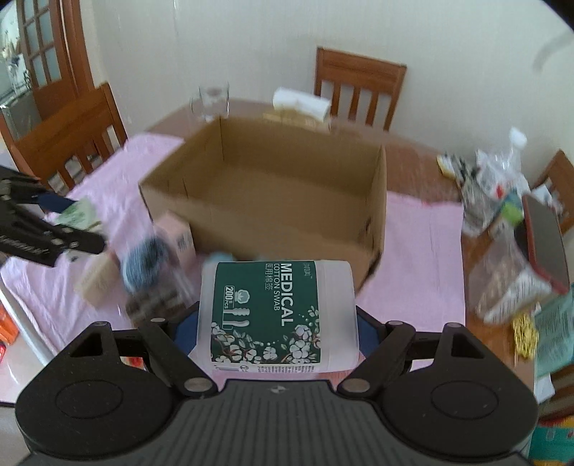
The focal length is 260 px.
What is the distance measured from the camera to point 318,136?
15.48 inches

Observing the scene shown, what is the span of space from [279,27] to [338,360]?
129.8 centimetres

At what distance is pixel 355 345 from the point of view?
113 mm

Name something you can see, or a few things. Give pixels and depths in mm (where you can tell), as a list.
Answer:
- pink carton (179, 237): 289 mm
- medical cotton swab tub (278, 312): 117 mm
- glazed wooden door (47, 54)
- red-edged tablet (545, 244)

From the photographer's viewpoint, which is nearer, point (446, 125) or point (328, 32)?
point (328, 32)

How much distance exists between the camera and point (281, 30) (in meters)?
0.909

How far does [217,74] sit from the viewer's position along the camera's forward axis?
46.29 inches

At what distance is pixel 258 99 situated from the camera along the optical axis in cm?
122.1

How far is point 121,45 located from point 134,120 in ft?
2.014

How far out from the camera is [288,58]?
3.316ft

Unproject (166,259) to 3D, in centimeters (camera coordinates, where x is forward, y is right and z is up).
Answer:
(29.2, -12.9, -1.6)

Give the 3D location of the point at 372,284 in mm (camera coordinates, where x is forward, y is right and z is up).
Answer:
(338, 126, -52)

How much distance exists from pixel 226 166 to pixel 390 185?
0.321 metres

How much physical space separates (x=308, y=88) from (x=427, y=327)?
3.807ft

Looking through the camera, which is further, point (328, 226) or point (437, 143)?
point (437, 143)

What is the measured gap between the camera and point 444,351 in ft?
0.214

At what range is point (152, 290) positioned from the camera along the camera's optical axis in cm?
27.8

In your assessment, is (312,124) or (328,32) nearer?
(312,124)
